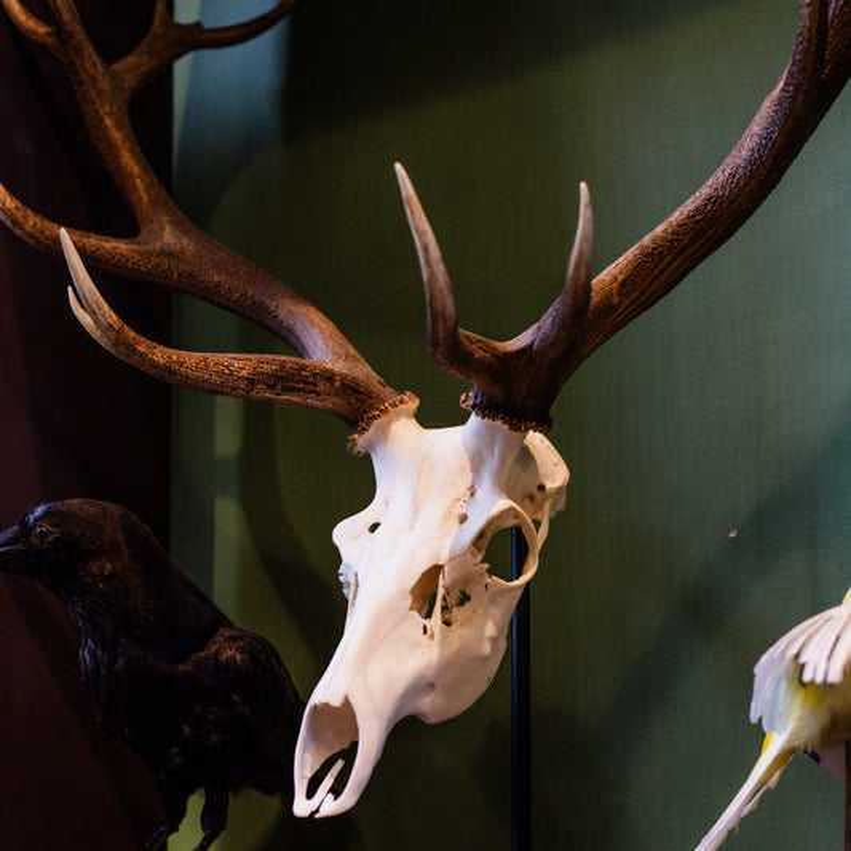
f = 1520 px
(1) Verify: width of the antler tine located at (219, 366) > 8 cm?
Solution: No
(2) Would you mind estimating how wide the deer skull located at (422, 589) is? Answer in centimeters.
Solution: Approximately 15.3 cm.
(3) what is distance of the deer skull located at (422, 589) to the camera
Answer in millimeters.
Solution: I'd estimate 1229 mm.
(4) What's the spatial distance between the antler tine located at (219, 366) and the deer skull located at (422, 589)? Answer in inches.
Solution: I get 10.5 in.
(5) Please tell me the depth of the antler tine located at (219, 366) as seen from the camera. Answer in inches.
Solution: Approximately 51.5 in.
